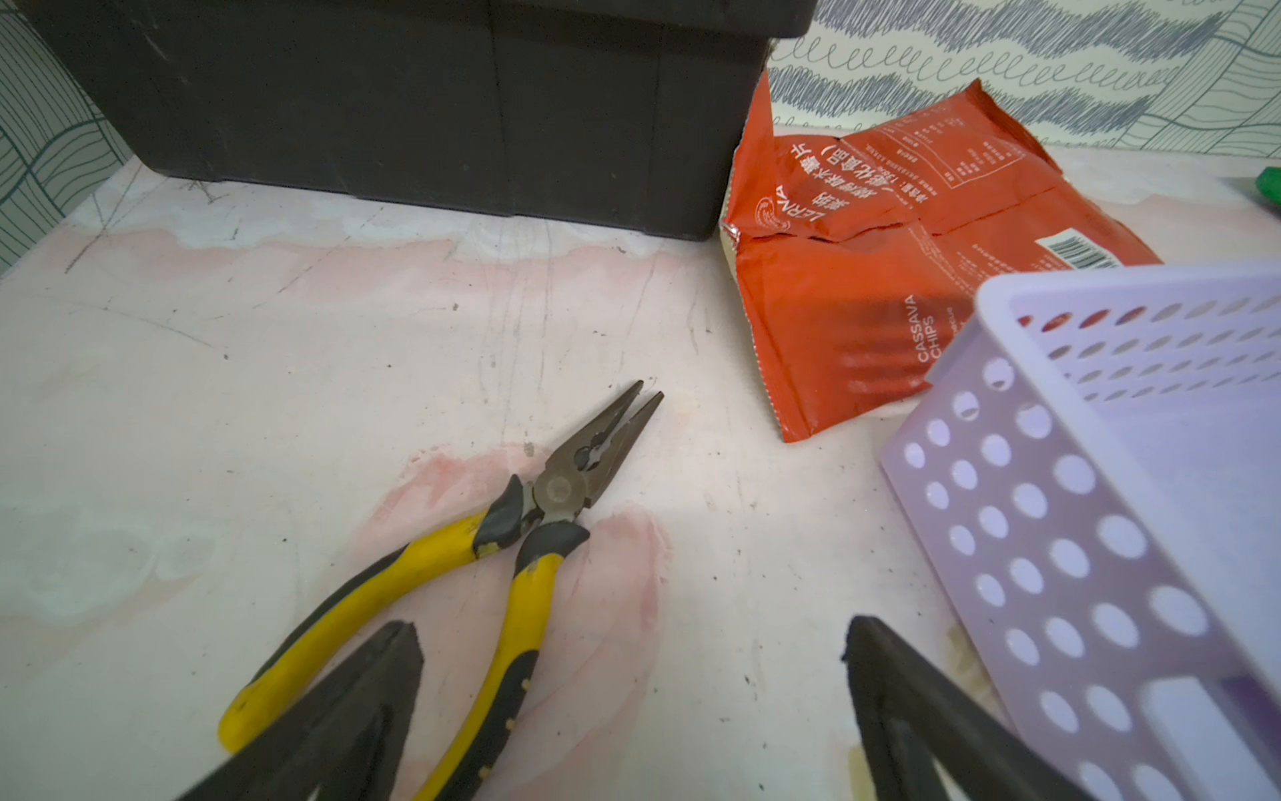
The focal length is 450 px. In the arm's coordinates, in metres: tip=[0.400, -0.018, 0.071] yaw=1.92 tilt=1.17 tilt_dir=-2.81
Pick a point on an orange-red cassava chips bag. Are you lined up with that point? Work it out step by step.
Orange-red cassava chips bag: pixel (869, 223)
Where the gripper would land if it went straight down: (624, 687)
Offset right in the picture ~ 0.129 m
Offset up in the picture ~ 0.198 m
Picture right, in the arm's axes = (cos(yaw), sin(yaw)) = (cos(1.92), sin(1.92)) = (-0.342, 0.940)
Picture up, in the arm's axes = (-sin(yaw), cos(yaw)) = (-0.940, -0.342)
Move = offset right * picture right + offset up * picture up = 0.129 * (-0.342, 0.940) + 0.198 * (-0.940, -0.342) = (-0.230, 0.054) m
New position = tip + move = (0.400, -0.018) + (-0.230, 0.054) = (0.170, 0.036) m
Length of the move = sqrt((-0.230)**2 + 0.054**2) = 0.236 m
Lined up (within 0.02 m)? 0.236 >= 0.02, so no
